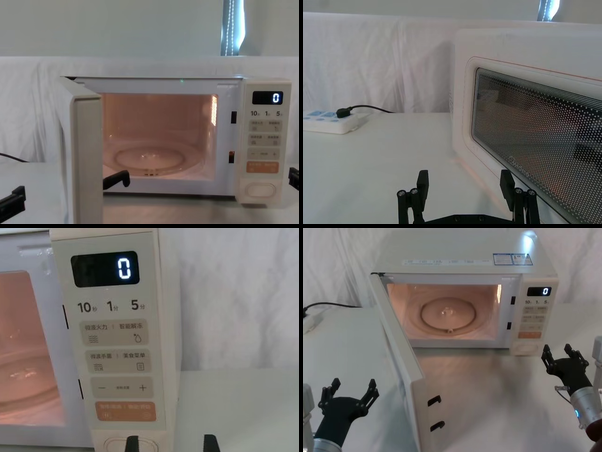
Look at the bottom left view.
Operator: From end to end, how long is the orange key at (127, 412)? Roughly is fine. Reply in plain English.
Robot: I'd say 59 millimetres.
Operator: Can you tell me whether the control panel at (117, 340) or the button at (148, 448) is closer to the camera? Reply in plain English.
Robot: The control panel, by the look of it.
